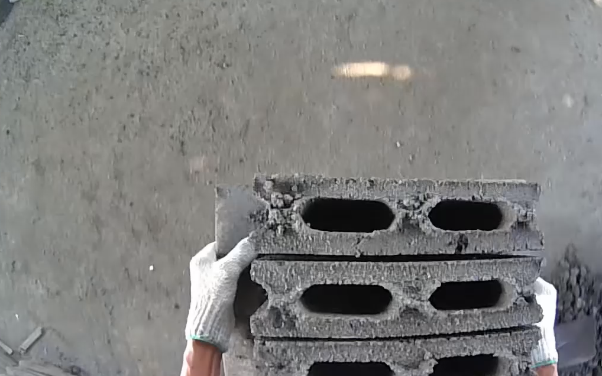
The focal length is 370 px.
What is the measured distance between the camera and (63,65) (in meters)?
1.584

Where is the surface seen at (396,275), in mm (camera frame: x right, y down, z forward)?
(85, 79, 313)

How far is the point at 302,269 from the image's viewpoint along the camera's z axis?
1.048 ft

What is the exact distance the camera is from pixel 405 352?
0.303m

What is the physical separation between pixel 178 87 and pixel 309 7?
668 millimetres

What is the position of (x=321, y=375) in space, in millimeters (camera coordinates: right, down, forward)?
(19, 206, 363)

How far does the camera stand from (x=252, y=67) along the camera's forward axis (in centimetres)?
145.7

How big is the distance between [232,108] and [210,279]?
3.683 feet

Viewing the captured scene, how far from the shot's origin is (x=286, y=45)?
57.18 inches

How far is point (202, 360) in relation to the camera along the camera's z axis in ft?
1.279

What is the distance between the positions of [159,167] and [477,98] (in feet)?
4.378

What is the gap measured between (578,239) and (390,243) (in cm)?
139.3

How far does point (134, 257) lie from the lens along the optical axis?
1.362 m

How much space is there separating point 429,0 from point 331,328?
1588 mm

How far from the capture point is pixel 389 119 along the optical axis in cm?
135.1

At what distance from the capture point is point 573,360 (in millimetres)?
1098

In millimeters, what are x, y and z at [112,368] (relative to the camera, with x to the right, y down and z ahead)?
(-847, 759, 1287)
